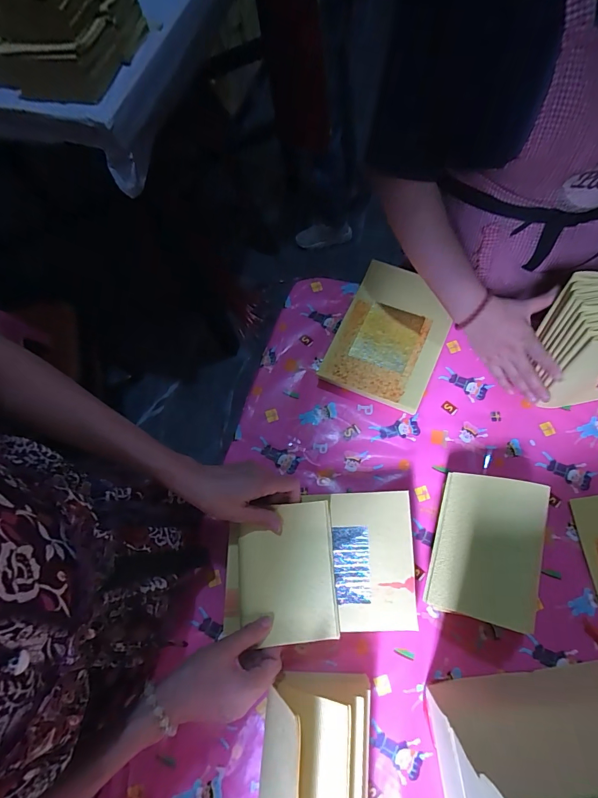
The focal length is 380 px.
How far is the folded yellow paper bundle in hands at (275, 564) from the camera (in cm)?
46.2
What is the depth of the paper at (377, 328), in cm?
60.3
